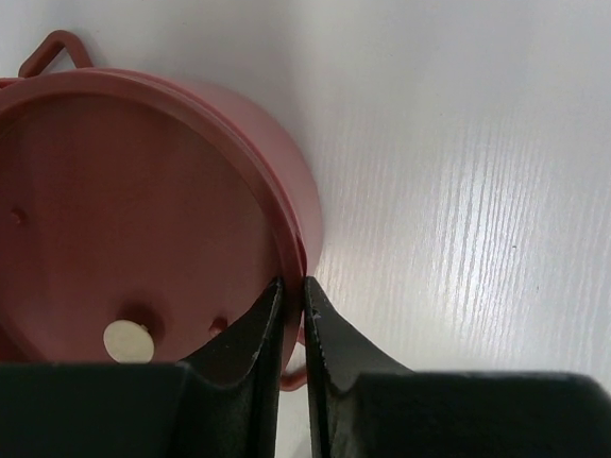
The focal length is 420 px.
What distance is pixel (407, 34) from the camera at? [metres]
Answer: 0.180 m
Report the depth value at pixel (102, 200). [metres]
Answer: 0.147 m
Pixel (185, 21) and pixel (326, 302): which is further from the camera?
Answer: Pixel (185, 21)
